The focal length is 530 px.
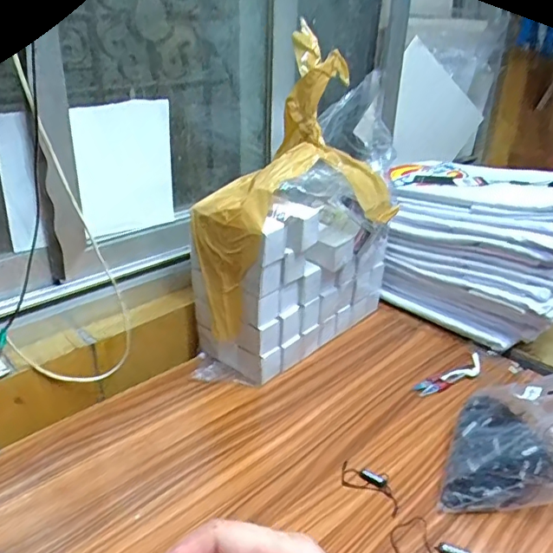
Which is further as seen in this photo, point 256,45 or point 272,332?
point 256,45

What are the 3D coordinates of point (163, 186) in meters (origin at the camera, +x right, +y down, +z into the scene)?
(-0.158, -0.126, 0.749)

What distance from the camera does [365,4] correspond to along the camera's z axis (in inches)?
38.86

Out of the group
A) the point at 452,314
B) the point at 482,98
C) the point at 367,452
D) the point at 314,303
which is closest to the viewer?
the point at 367,452

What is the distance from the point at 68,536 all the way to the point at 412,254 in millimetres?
583

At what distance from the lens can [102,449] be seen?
23.51 inches

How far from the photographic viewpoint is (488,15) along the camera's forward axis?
1.120 m

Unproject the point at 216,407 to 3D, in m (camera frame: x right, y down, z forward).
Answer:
(-0.074, 0.161, 0.656)

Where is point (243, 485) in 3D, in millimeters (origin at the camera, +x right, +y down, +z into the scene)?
(-33, 215, 550)

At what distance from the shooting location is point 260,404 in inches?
26.17

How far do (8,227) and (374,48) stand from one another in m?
0.743

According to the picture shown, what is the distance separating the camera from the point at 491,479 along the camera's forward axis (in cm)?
54.4

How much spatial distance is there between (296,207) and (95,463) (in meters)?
0.369

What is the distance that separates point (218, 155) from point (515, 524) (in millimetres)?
697

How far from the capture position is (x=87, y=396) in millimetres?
679

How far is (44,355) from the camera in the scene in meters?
0.636

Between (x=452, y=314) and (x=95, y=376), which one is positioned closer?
(x=95, y=376)

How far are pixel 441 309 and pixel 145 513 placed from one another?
52.4cm

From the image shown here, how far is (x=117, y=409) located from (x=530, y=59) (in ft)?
3.655

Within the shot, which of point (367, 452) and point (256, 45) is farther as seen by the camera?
point (256, 45)

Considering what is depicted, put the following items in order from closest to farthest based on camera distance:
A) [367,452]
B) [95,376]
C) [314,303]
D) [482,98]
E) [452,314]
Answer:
1. [367,452]
2. [95,376]
3. [314,303]
4. [452,314]
5. [482,98]

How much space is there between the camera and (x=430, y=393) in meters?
0.693

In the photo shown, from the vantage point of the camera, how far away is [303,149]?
66.8 cm
